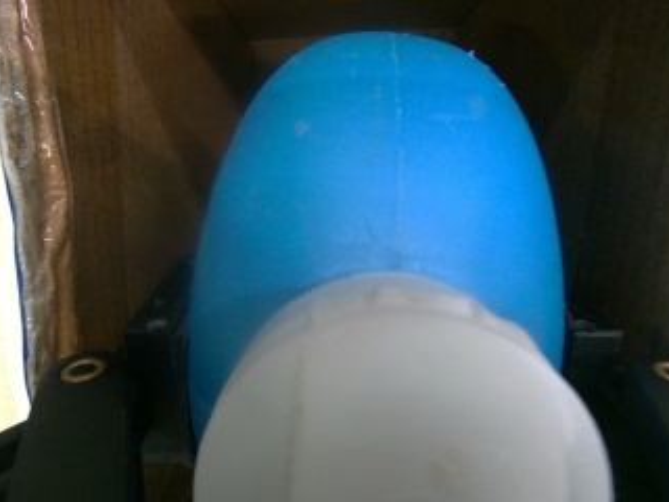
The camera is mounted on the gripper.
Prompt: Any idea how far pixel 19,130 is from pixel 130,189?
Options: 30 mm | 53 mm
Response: 30 mm

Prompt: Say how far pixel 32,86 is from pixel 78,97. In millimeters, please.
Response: 10 mm

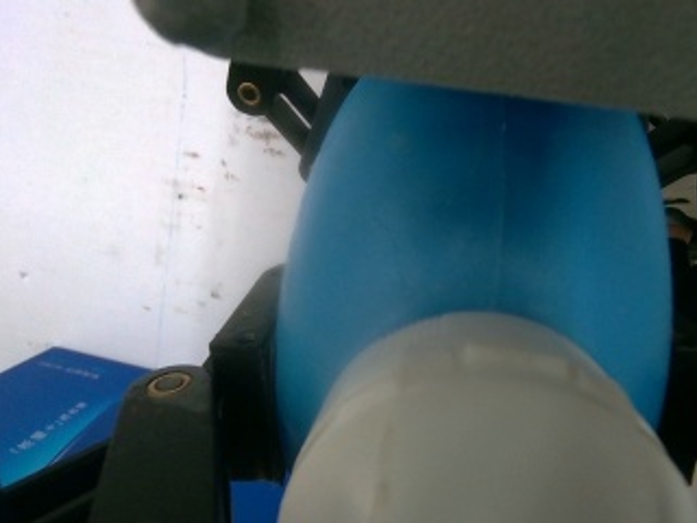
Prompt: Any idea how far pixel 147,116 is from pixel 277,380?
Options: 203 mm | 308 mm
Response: 308 mm

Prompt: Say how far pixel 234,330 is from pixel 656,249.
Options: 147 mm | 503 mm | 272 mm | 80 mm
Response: 80 mm

